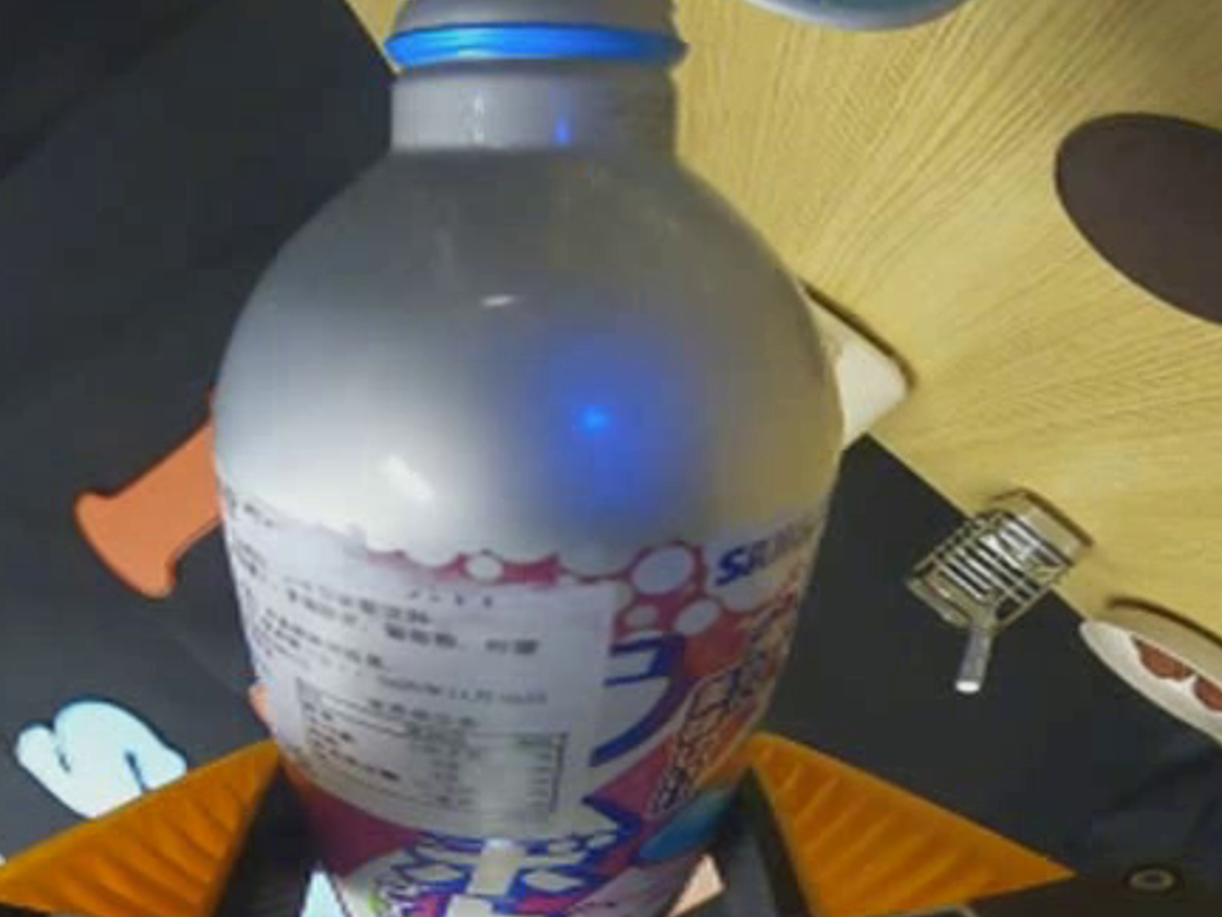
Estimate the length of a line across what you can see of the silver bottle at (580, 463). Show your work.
Physical size ≈ 6.0 cm
Edges: (227, 362), (817, 531)
Apparent size = sqrt((817 - 227)^2 + (531 - 362)^2) = 614 px
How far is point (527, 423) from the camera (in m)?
0.074
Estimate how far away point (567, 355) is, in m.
0.075
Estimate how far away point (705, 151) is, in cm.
38.2
